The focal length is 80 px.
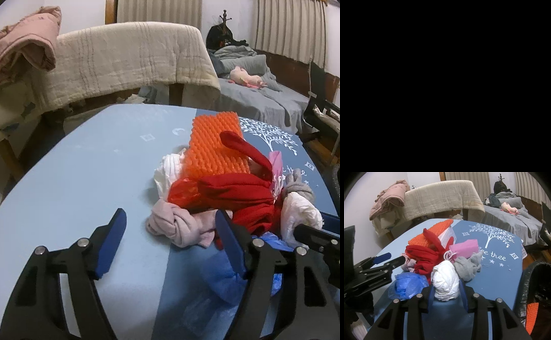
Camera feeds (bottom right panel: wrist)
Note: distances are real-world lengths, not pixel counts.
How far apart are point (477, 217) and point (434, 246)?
22.77 inches

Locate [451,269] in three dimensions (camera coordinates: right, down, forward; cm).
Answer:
(0.6, 1.5, 11.7)

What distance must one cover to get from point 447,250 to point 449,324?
145mm

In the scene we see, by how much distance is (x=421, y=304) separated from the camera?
0.067 metres

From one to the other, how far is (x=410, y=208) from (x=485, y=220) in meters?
0.975

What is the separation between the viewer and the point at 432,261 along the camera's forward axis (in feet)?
0.494

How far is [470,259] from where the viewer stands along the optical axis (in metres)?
0.150

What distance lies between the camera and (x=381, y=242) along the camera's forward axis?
2.597ft

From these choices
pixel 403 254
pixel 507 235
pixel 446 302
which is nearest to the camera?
pixel 446 302

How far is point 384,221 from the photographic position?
0.483 m

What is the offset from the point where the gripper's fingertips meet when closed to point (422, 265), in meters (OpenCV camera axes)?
(-0.050, -0.027, 0.018)

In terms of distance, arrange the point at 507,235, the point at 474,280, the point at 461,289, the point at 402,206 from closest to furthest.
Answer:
1. the point at 461,289
2. the point at 474,280
3. the point at 507,235
4. the point at 402,206

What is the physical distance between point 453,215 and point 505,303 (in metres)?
2.389

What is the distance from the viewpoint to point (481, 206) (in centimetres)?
45.0

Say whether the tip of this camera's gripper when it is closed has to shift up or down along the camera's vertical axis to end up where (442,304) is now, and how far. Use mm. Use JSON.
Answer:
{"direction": "down", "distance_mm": 43}

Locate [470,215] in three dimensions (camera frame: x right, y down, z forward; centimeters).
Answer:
(19.8, -37.7, 58.1)

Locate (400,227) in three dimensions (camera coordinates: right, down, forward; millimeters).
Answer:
(-970, -672, 1345)

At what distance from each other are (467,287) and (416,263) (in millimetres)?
125

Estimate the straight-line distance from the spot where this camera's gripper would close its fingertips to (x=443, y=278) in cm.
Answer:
2.8

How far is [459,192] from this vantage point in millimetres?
446

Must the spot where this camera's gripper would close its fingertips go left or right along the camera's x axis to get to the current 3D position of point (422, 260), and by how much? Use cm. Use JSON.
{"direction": "left", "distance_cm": 5.3}

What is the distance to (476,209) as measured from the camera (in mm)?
480

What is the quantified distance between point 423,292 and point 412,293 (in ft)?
0.115

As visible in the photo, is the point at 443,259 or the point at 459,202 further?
the point at 459,202

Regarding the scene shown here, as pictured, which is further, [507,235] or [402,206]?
[402,206]

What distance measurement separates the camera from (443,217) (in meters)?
2.066

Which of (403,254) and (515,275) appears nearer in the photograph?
(515,275)
